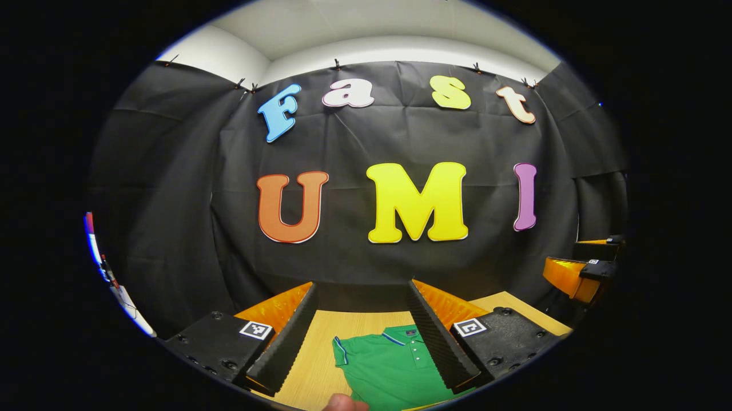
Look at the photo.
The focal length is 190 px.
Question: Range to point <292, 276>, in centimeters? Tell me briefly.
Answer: Looking through the camera, point <292, 276> is about 58.2cm away.

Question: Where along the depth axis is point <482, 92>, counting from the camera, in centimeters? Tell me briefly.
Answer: Seen from the camera, point <482, 92> lies at a depth of 60.5cm.

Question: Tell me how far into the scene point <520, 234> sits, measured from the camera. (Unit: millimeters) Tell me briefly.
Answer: From where the picture was taken, point <520, 234> is about 508mm away.

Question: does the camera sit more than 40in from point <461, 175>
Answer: Nope.

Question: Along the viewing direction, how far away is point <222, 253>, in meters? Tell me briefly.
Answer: In this image, the depth of point <222, 253> is roughly 0.578m.

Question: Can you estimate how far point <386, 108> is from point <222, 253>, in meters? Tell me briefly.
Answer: The actual distance between point <222, 253> and point <386, 108> is close to 0.977m.

